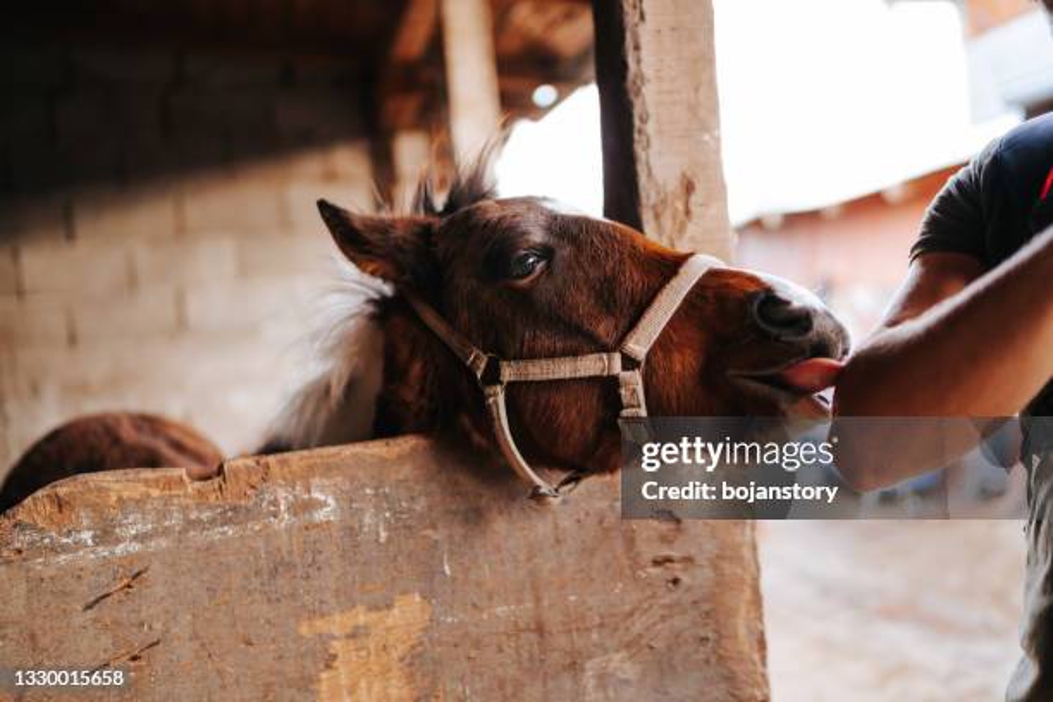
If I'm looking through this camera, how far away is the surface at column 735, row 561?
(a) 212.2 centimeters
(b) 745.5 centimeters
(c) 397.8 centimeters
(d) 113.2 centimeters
d
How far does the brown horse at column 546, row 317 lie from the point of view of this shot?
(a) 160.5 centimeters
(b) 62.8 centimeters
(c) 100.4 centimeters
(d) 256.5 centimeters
c
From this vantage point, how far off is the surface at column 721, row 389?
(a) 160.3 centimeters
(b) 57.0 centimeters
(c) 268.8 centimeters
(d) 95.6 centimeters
d
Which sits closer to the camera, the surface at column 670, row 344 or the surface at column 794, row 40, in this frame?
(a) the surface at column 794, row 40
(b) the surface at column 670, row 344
b
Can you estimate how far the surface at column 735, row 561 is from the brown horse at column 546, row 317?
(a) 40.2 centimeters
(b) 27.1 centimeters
a
